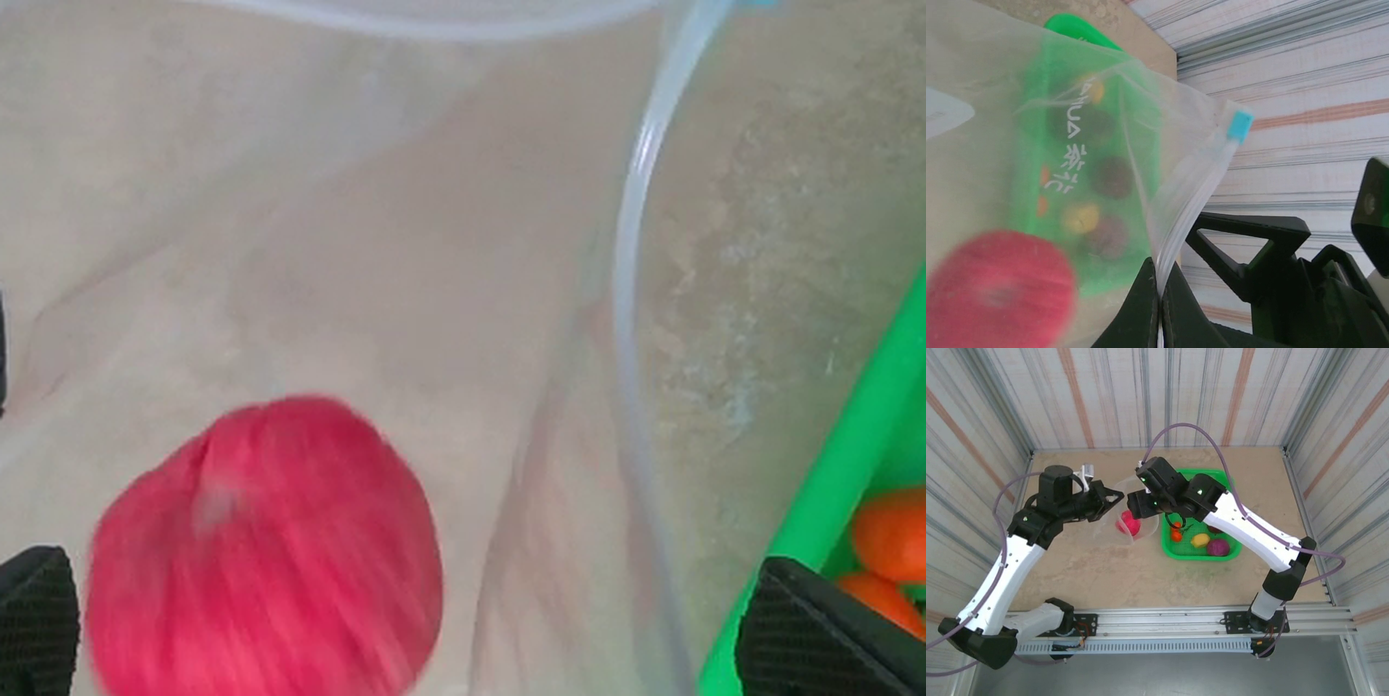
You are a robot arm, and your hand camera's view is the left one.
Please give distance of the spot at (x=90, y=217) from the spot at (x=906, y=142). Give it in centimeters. They're about 41.9 centimetres apart.
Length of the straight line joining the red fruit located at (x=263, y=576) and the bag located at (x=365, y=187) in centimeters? roughly 31.9 centimetres
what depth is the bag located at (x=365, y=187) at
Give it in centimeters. That's 44.2 centimetres.
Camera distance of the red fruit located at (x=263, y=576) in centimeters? That's 15.0 centimetres.
